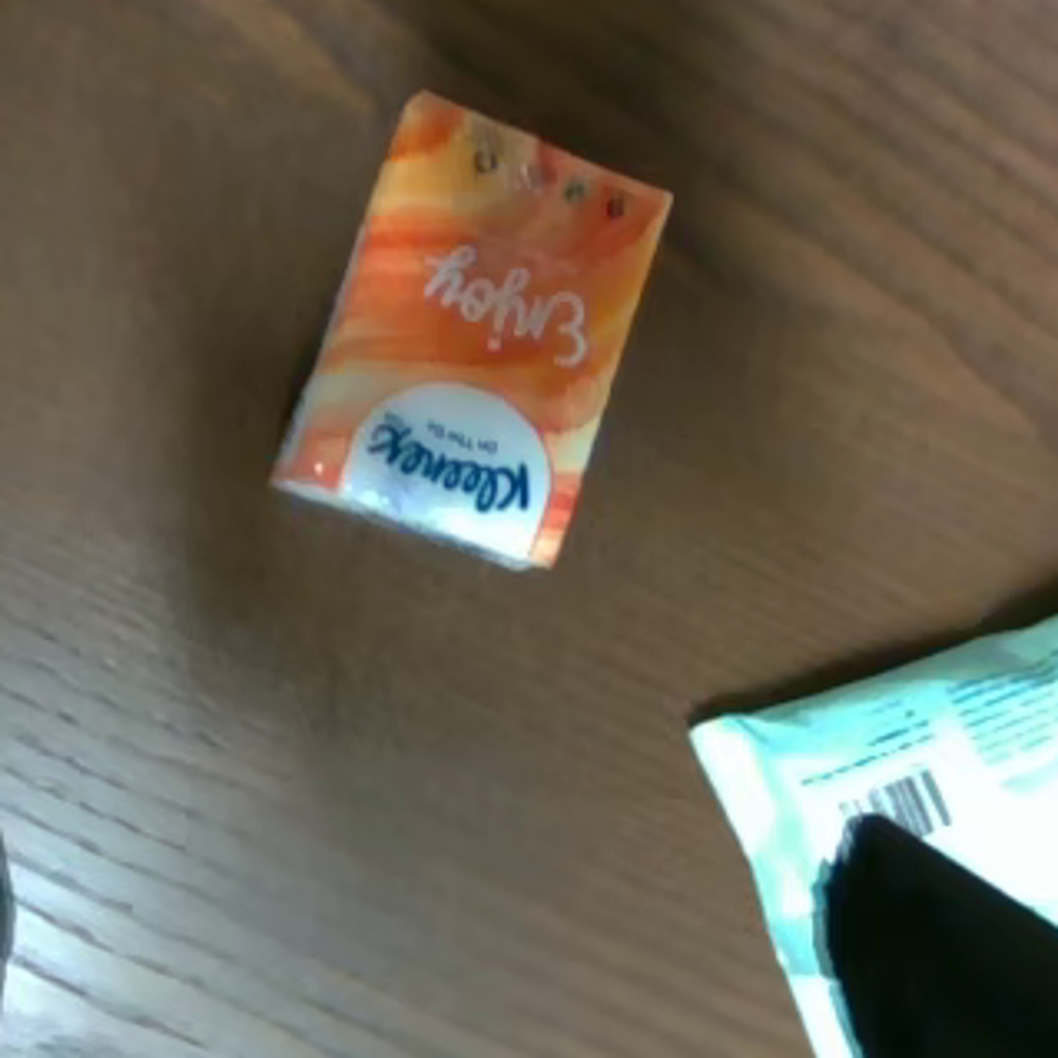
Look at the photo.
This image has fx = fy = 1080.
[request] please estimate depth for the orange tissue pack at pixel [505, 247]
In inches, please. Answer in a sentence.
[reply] The depth is 7.6in.
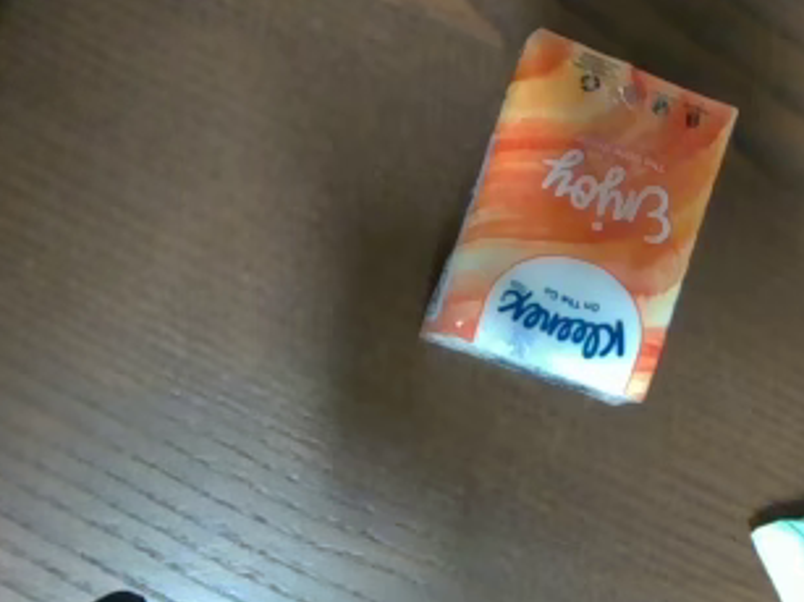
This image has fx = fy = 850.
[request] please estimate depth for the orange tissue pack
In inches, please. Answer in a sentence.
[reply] The depth is 7.5in.
